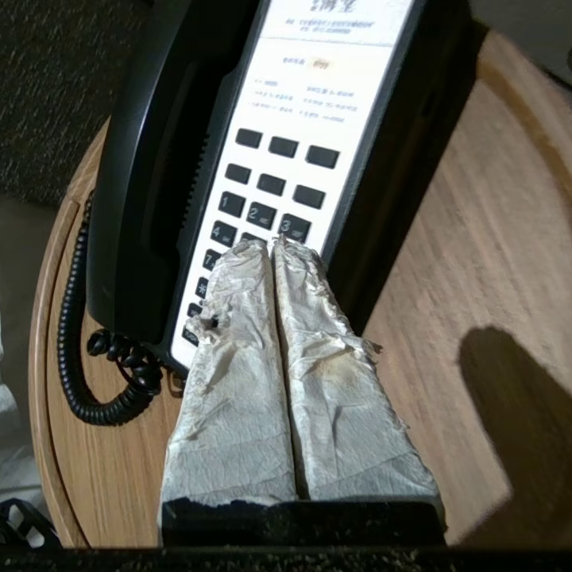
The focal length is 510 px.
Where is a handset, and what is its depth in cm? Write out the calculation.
Location: (186, 56)
Edge pixels: (105, 144), (196, 169)
Apparent size = sqrt((196 - 105)^2 + (169 - 144)^2) = 94 px
True size ≈ 4.8 cm
Depth = focal length * true size / apparent size = 510 * 4.8 / 94 = 26.0 cm
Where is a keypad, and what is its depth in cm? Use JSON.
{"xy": [232, 203], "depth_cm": 24.9}
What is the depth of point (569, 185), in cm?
19.3
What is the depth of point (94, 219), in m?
0.270
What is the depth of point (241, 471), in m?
0.071
